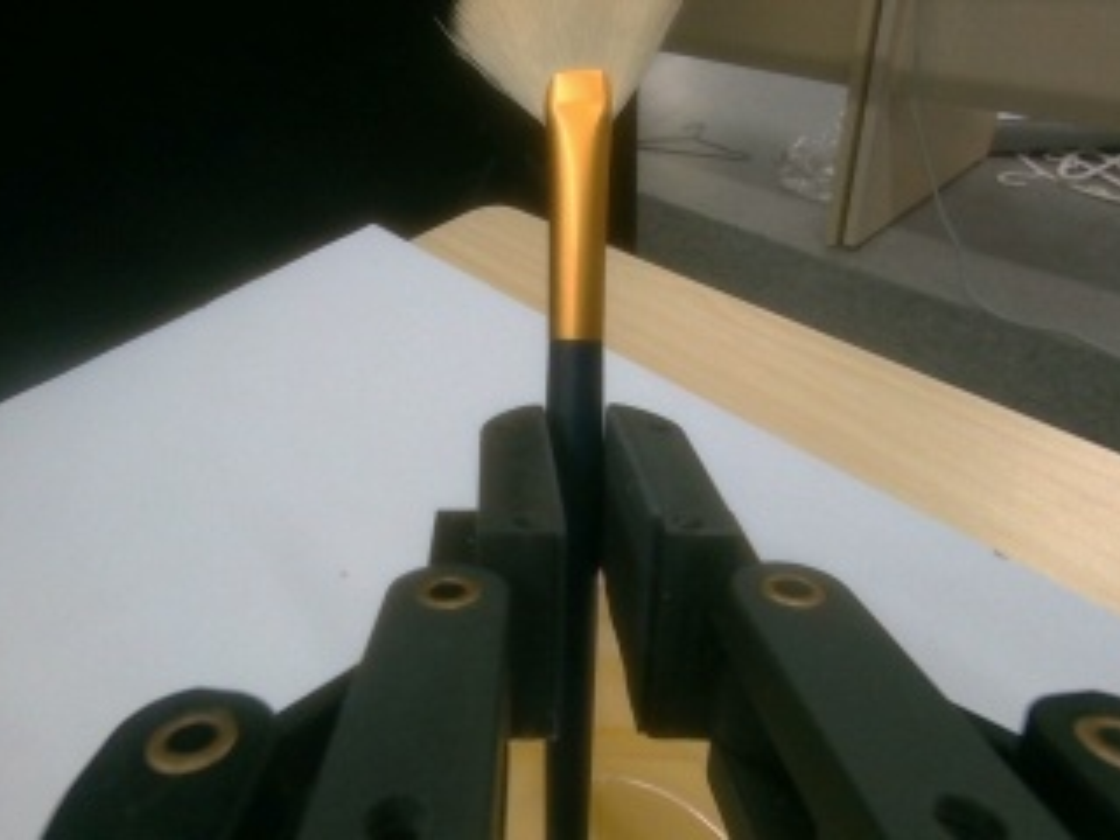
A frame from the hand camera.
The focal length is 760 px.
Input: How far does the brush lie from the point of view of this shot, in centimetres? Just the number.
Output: 8.7
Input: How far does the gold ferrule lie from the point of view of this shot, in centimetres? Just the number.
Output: 8.5
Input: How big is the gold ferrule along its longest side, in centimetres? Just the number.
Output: 3.0
